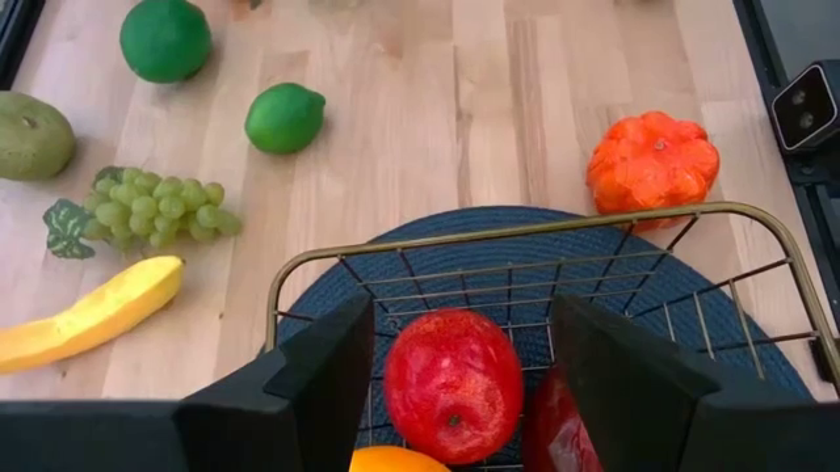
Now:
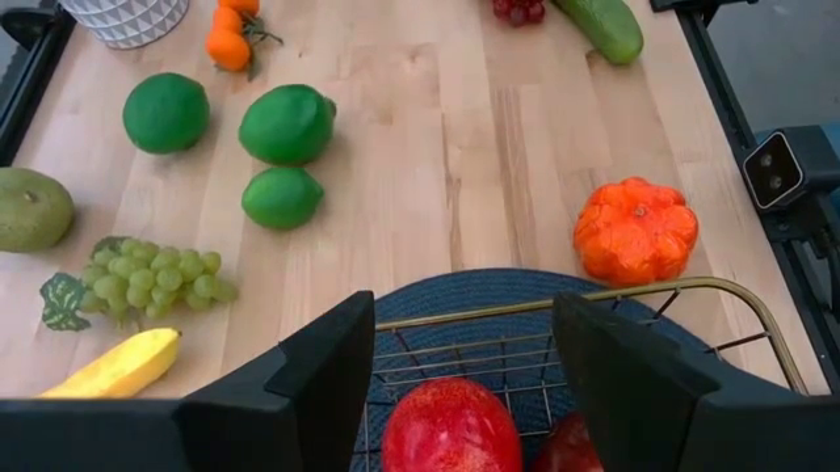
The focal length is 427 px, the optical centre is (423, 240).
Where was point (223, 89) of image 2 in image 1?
[225, 16]
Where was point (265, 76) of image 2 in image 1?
[269, 4]
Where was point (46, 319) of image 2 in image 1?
[51, 246]
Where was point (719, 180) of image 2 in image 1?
[744, 120]
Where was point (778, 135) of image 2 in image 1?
[816, 69]
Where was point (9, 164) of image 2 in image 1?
[8, 88]
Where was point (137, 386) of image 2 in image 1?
[142, 313]
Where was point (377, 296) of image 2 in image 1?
[382, 233]
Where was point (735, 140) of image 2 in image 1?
[765, 79]
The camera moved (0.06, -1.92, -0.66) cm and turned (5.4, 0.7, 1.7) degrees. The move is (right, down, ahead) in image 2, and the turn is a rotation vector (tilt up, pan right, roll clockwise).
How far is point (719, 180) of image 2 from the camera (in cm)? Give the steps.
In image 1: (744, 120)
Lens distortion: small
Without the rotation = (744, 120) rotated by (-5.4, -0.7, -1.7) degrees = (726, 154)
Shift in y = 154 - 180 = -26 px
Pixels from centre = 154 - 240 = -86 px
Depth = (focal length · move down - pixels from centre · move ahead) / shift = (427 · (-1.92) - (-86) · (-0.66)) / (-26) = (-819.84 - 56.76) / (-26) = -876.6 / (-26) = 33.7 cm
